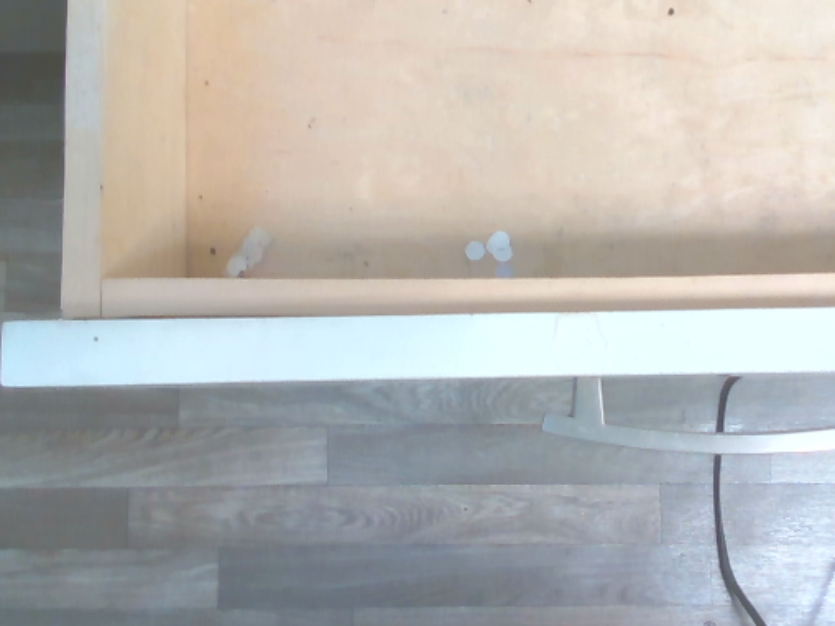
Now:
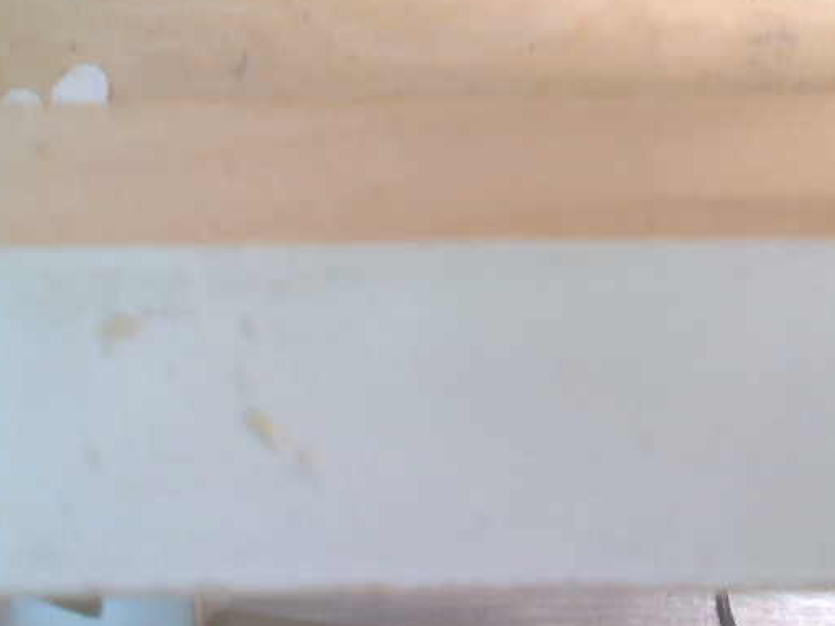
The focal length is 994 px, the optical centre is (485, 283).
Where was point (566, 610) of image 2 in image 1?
[602, 568]
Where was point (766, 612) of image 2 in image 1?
[757, 566]
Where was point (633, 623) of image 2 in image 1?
[654, 577]
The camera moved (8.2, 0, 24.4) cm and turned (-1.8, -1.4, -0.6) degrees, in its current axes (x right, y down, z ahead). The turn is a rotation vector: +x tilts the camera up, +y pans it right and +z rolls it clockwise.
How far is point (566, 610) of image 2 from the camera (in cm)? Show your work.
In image 1: (602, 568)
Lens distortion: small
With the camera's turn undone = (602, 568) rotated by (1.8, 1.4, 0.6) degrees = (623, 537)
Disparity in y = 537 − 610 = -73 px
Pixels from centre = 537 − 283 = 254 px
Depth = (focal length × move down − pixels from centre × move ahead) / disparity = (994 × 0 − 254 × 24.4) / (-73) = (0 − 6197.6) / (-73) = -6197.6 / (-73) = 84.9 cm
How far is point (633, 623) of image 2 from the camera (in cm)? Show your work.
In image 1: (654, 577)
Lens distortion: small
With the camera's turn undone = (654, 577) rotated by (1.8, 1.4, 0.6) degrees = (675, 546)
Disparity in y = 546 − 623 = -77 px
Pixels from centre = 546 − 283 = 263 px
Depth = (focal length × move down − pixels from centre × move ahead) / disparity = (994 × 0 − 263 × 24.4) / (-77) = (0 − 6417.2) / (-77) = -6417.2 / (-77) = 83.3 cm
